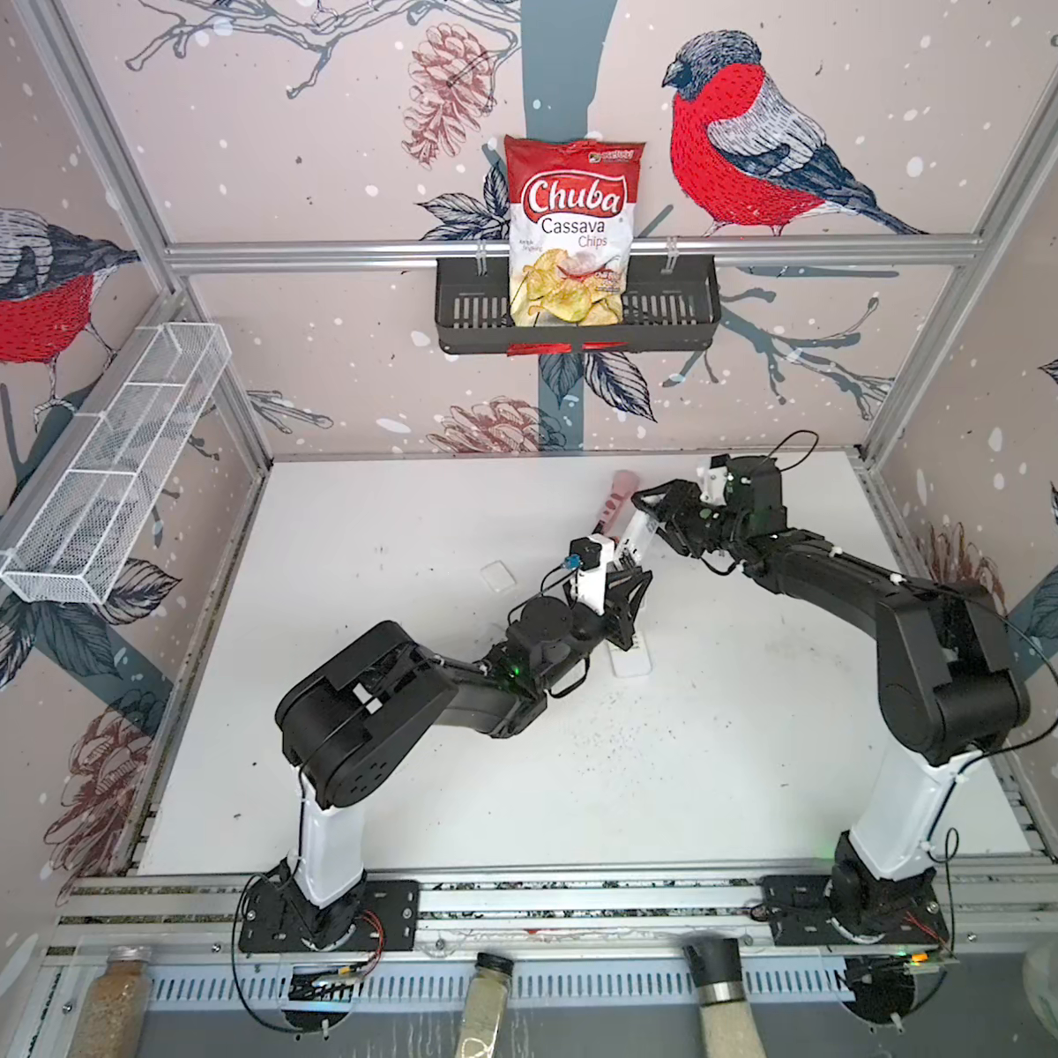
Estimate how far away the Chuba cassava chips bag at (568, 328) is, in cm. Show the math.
Edges: (513, 327), (623, 328)
Actual span ~ 15.8 cm
Span in pixels = sqrt((623 - 513)**2 + (328 - 327)**2) = 110 px
Focal length ~ 640 px
Depth = focal length * actual span / span in pixels = 640 * 15.8 / 110 = 91.9 cm
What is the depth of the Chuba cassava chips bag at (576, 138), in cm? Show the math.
Edges: (505, 134), (646, 142)
Actual span ~ 18.6 cm
Span in pixels = sqrt((646 - 505)**2 + (142 - 134)**2) = 141 px
Depth = focal length * actual span / span in pixels = 640 * 18.6 / 141 = 84.4 cm
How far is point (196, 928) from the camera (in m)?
0.756
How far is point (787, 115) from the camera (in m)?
0.845
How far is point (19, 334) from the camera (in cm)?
71.8
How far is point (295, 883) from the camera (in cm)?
63.3
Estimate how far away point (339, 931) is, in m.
0.671
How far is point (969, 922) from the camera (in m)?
0.743
